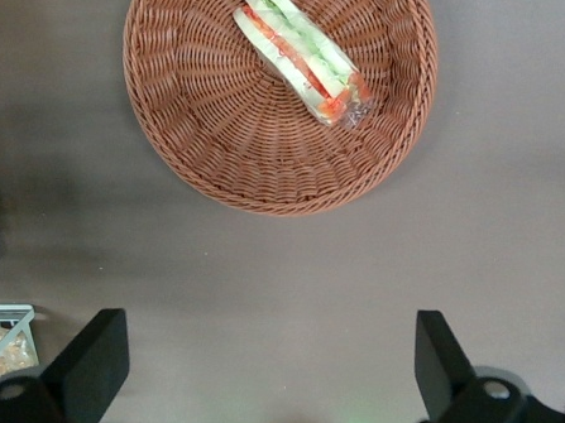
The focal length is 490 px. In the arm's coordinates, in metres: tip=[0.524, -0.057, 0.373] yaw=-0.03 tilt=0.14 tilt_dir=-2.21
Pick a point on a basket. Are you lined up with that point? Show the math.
Basket: at (176, 121)
Where the gripper would land: (326, 112)
Gap right in the image ≈ -0.153 m
Gap up in the image ≈ -0.004 m
Image right, in the arm's axes = (cos(yaw), sin(yaw)) = (cos(-0.03), sin(-0.03)) = (1.000, -0.030)
Image up, in the arm's axes = (-sin(yaw), cos(yaw)) = (0.030, 1.000)
Move = gap right × image right + gap up × image up = -0.153 × (1.000, -0.030) + (-0.004) × (0.030, 1.000) = (-0.153, 0.001) m
Goal = tip + move = (0.524, -0.057) + (-0.153, 0.001) = (0.371, -0.056) m
Length of the move = √((-0.153)² + 0.001²) = 0.153 m
Lined up (within 0.02 m)? 0.153 ≥ 0.02, so no
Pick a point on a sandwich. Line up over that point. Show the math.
Sandwich: at (302, 57)
Where the gripper would land: (326, 112)
Gap right in the image ≈ -0.015 m
Gap up in the image ≈ 0.066 m
Image right, in the arm's axes = (cos(yaw), sin(yaw)) = (cos(-0.03), sin(-0.03)) = (1.000, -0.030)
Image up, in the arm's axes = (-sin(yaw), cos(yaw)) = (0.030, 1.000)
Move = gap right × image right + gap up × image up = -0.015 × (1.000, -0.030) + 0.066 × (0.030, 1.000) = (-0.013, 0.066) m
Goal = tip + move = (0.524, -0.057) + (-0.013, 0.066) = (0.511, 0.009) m
Length of the move = √((-0.013)² + 0.066²) = 0.067 m
Lined up before the move (within 0.02 m)? 0.067 ≥ 0.02, so no
